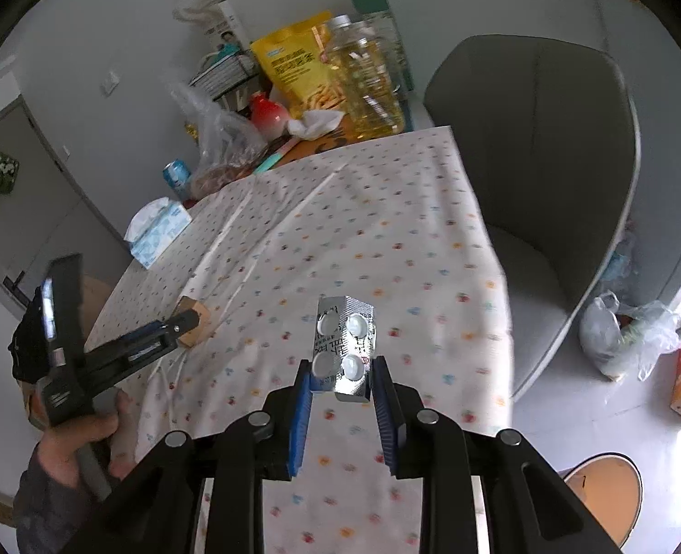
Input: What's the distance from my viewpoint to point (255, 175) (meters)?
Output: 0.489 m
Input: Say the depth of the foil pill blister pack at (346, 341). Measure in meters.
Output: 0.119 m
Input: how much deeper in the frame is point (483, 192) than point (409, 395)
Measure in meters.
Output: 0.491 m
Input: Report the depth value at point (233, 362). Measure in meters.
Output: 0.229 m
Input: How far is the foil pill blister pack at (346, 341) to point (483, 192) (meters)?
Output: 0.610 m
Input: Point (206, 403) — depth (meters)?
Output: 0.209 m
